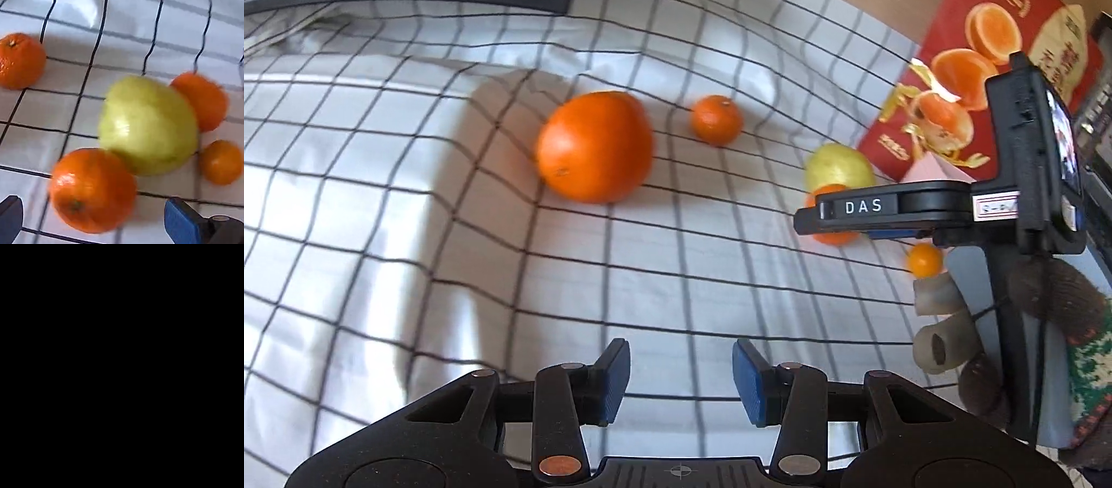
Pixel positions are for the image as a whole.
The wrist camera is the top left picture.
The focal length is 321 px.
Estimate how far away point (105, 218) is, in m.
0.160
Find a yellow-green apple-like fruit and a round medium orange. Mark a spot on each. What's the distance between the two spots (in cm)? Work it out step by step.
Yellow-green apple-like fruit: pixel (149, 129), depth ~ 17.2 cm
Round medium orange: pixel (93, 189), depth ~ 15.6 cm
Difference across the image ~ 4.2 cm
Depth difference = 17.2 - 15.6 = 1.6 cm
Distance = sqrt(difference across the image**2 + depth difference**2) = sqrt(4.2**2 + 1.6**2) = 4.5 cm
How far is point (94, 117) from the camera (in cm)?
24.3
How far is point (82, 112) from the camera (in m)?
0.247
